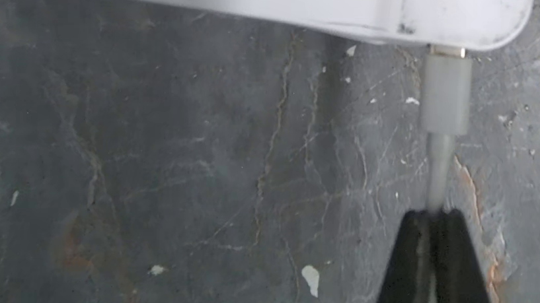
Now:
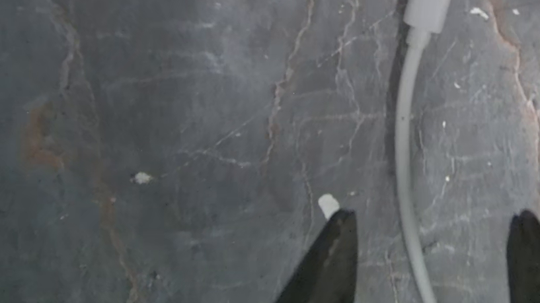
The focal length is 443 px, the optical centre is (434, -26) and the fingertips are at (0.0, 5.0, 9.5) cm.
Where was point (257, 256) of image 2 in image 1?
out of view
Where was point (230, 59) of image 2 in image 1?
[219, 163]
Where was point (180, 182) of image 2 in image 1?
[188, 270]
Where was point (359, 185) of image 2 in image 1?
[334, 255]
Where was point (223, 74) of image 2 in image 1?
[215, 176]
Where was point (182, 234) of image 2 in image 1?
out of view
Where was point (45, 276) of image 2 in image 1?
out of view
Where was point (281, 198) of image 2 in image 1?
[271, 273]
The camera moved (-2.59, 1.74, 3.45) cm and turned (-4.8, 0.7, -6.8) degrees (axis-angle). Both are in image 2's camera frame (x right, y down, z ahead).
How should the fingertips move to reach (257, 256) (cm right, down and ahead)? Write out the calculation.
In image 1: out of view, so can't triangulate
Depth by eye ≈ 13.3 cm
Right of the camera ≈ -5.3 cm
Down from the camera ≈ 7.9 cm
Offset = (right, down, depth) − fingertips = (-5.3, 7.9, 13.3) − (0.0, 5.0, 9.5) = (-5.3, 2.9, 3.8) cm
Between the fingers? no
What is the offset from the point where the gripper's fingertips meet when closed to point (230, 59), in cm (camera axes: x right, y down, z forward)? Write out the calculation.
In image 1: (219, 163)
Lens distortion: small, but non-square pixels can throw off triangulation
Depth by eye ≈ 12.2 cm
Right of the camera = (x − centre x) × depth / focal length = (230 − 434) × 12.2 / 443 = -5.6 cm
Down from the camera = (y − centre y) × depth / focal length = (59 − (-26)) × 12.2 / 443 = 2.3 cm
Offset = (right, down, depth) − fingertips = (-5.6, 2.3, 12.2) − (0.0, 5.0, 9.5) = (-5.6, -2.7, 2.7) cm
Between the fingers? no
